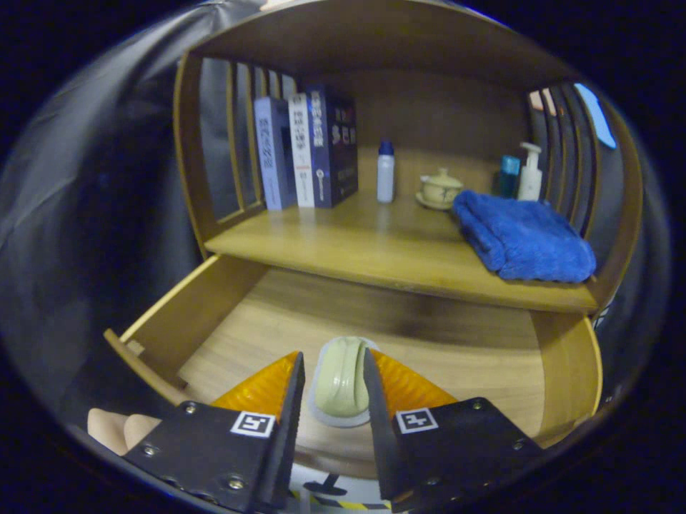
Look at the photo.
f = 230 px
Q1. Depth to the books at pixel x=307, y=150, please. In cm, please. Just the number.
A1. 34.3

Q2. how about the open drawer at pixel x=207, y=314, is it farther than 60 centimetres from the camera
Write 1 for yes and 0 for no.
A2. 0

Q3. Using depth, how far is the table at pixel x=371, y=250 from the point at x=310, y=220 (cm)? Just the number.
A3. 13.2

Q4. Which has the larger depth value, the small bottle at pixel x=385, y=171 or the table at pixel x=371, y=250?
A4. small bottle

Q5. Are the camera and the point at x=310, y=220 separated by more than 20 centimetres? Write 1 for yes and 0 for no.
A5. 1

